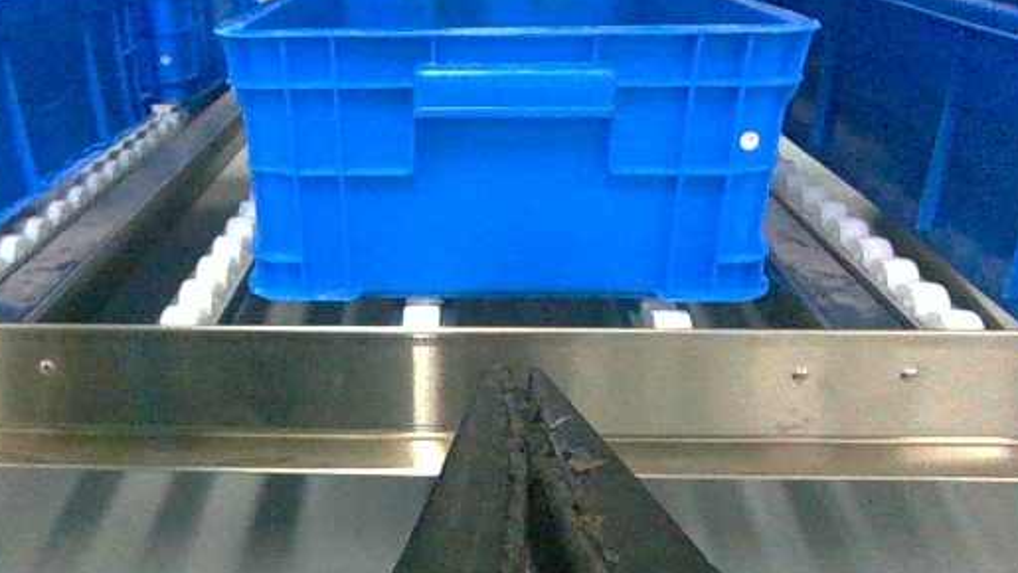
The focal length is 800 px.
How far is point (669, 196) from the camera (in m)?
0.445
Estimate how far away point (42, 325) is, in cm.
43.2
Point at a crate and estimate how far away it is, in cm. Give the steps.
Pixel: (538, 123)
Endpoints: (248, 129), (779, 129)
Size in pixels = 779 − 248 = 531 px
True size ≈ 29.1 cm
Depth = focal length × true size / size in pixels = 800 × 29.1 / 531 = 43.8 cm
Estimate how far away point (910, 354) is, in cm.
41.5
